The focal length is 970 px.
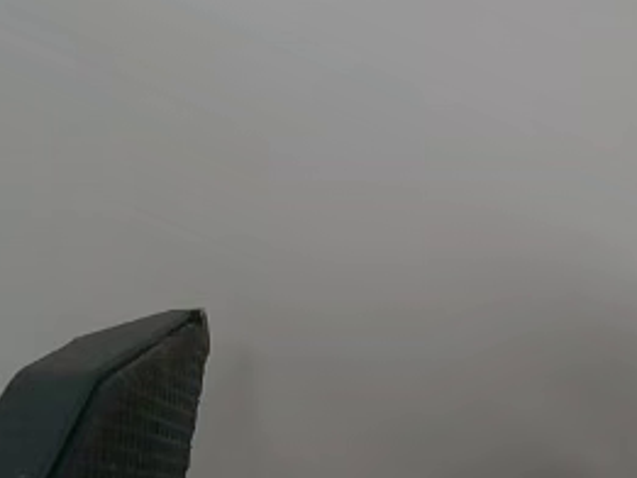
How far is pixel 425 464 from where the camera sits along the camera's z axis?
0.115 m

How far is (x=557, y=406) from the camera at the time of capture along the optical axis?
117 millimetres

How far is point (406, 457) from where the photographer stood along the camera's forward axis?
115 millimetres

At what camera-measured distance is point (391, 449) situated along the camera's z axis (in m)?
0.116

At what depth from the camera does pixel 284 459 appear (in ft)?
0.381

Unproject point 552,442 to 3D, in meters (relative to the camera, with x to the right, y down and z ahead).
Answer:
(0.028, 0.025, 0.114)

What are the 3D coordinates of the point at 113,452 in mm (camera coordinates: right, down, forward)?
(-16, 16, 76)

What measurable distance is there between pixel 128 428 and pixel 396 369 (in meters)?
0.050

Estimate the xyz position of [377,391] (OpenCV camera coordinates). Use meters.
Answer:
(0.007, 0.019, 0.121)

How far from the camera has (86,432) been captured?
7.2 cm

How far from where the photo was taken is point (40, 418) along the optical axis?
73mm

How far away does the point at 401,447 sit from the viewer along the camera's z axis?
11.6 cm

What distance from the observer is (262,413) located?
0.395ft
